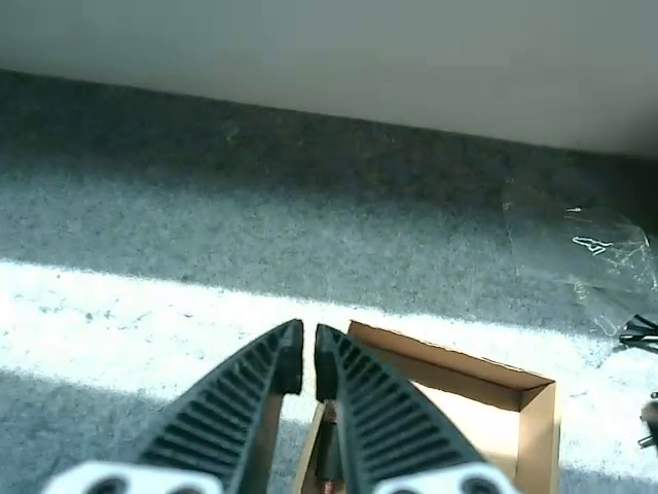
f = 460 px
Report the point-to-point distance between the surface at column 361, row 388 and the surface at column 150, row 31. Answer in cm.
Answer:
38.0 cm or so.
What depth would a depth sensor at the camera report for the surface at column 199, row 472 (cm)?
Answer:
About 7.8 cm from the camera.
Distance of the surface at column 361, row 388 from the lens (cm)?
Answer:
10.0 cm, roughly.
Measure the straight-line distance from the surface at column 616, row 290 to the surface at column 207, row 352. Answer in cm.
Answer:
approx 33.7 cm
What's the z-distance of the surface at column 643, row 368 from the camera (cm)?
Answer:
Its depth is about 36.9 cm.
